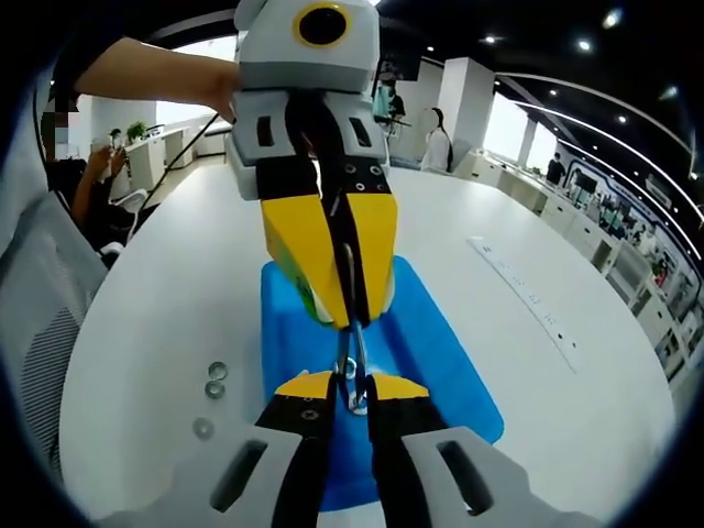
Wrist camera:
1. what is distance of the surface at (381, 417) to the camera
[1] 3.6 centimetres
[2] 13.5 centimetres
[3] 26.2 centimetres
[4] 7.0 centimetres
4
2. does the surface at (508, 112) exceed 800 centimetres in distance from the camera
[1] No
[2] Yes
1
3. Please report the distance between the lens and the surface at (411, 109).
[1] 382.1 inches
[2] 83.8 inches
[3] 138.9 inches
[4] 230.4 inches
3
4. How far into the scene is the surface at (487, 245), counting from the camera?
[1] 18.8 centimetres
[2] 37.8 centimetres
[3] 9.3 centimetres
2
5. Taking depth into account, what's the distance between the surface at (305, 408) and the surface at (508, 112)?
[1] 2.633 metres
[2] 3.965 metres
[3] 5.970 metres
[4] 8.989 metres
3
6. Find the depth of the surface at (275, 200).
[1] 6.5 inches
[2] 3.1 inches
2
